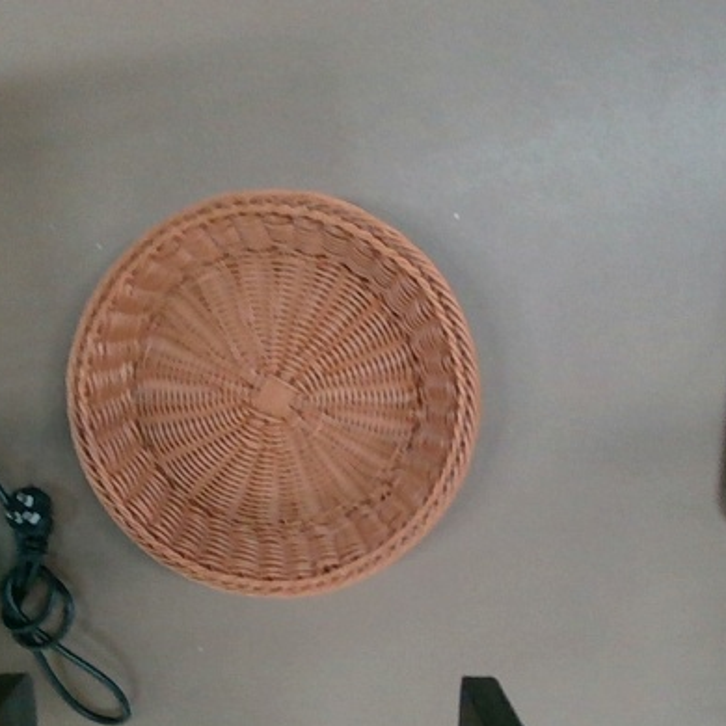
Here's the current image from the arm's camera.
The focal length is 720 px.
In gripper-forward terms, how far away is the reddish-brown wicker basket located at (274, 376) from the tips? around 397 millimeters
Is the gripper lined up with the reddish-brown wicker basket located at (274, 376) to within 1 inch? no
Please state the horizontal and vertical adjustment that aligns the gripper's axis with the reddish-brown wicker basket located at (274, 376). left 10 millimeters / up 48 millimeters
